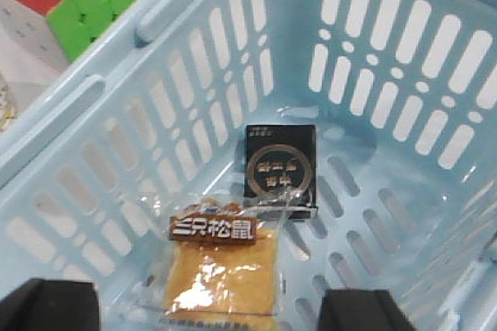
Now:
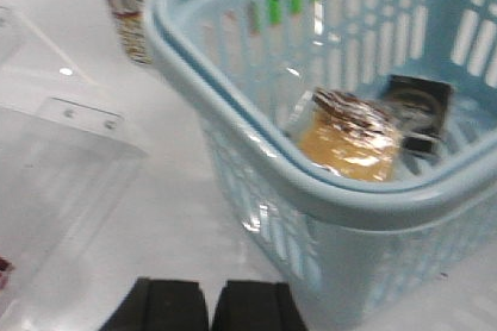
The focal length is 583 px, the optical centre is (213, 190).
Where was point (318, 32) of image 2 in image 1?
[155, 141]
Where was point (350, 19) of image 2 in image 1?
[189, 108]
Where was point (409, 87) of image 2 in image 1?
[269, 142]
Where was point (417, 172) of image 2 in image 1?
[302, 241]
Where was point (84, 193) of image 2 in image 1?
out of view
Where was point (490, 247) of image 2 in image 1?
hidden
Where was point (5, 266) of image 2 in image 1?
out of view
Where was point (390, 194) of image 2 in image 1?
out of view
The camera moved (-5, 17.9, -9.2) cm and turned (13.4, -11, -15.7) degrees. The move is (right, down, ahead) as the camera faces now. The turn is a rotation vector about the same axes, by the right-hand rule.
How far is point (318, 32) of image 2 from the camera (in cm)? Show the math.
In image 1: (155, 141)
Lens distortion: small
Corrected for the turn = (155, 141) rotated by (-13.4, 11, 15.7) degrees = (263, 278)
Parallax in y = 278 - 32 = 246 px
Pixels from centre = 278 - 190 = 88 px
Depth = (focal length * move down - pixels from centre * move ahead) / parallax = (583 * 17.9 - 88 * (-9.2)) / 246 = (10435.7 - (-809.6)) / 246 = 11245.3 / 246 = 45.7 cm
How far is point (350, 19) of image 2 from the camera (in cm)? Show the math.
In image 1: (189, 108)
Lens distortion: small
Corrected for the turn = (189, 108) rotated by (-13.4, 11, 15.7) degrees = (305, 256)
Parallax in y = 256 - 19 = 237 px
Pixels from centre = 256 - 190 = 66 px
Depth = (focal length * move down - pixels from centre * move ahead) / parallax = (583 * 17.9 - 66 * (-9.2)) / 237 = (10435.7 - (-607.2)) / 237 = 11042.9 / 237 = 46.6 cm
